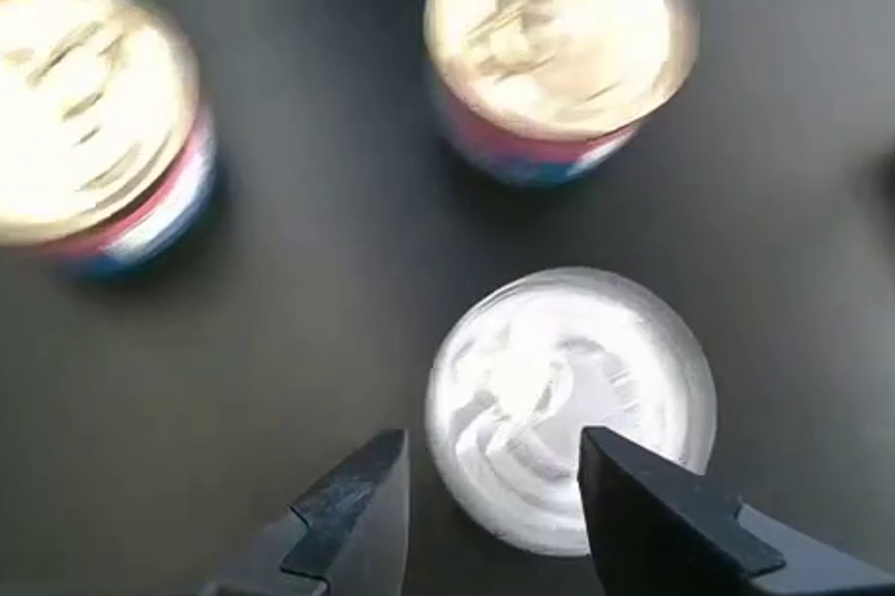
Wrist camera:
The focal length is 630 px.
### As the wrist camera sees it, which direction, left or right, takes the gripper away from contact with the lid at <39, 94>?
right

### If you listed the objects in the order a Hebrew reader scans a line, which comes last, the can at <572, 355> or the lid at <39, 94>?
the lid

